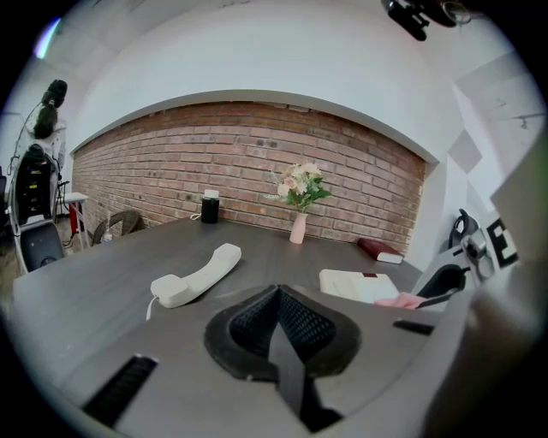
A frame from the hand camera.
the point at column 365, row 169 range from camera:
0.615 m
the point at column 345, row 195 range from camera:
0.648 m
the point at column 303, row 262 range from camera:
0.385 m
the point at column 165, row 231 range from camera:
0.383 m
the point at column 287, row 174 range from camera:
0.437 m
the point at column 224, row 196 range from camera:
0.677 m
